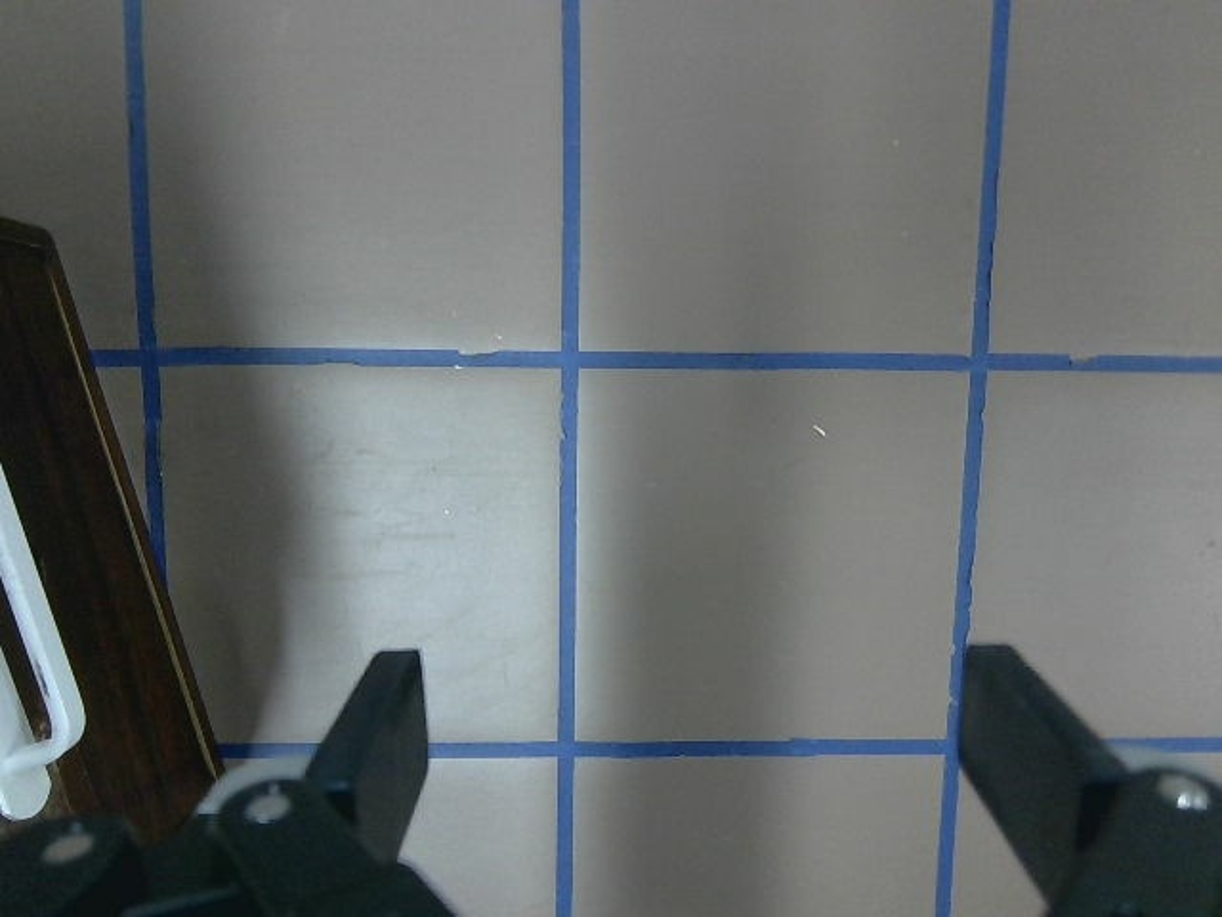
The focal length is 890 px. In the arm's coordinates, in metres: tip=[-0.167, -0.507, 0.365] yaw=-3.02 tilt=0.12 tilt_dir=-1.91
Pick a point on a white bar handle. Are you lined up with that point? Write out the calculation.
White bar handle: at (23, 755)
Where the gripper would land: (629, 463)
Offset right in the image ≈ -0.245 m
Offset up in the image ≈ -0.095 m
Image right, in the arm's axes = (cos(yaw), sin(yaw)) = (cos(-3.02), sin(-3.02)) = (-0.993, -0.121)
Image up, in the arm's axes = (-sin(yaw), cos(yaw)) = (0.121, -0.993)
Move = offset right × image right + offset up × image up = -0.245 × (-0.993, -0.121) + (-0.095) × (0.121, -0.993) = (0.232, 0.124) m
Goal = tip + move = (-0.167, -0.507) + (0.232, 0.124) = (0.065, -0.383) m
Distance to move = √(0.232² + 0.124²) = 0.263 m
Lined up (within 0.02 m)? 0.263 ≥ 0.02, so no
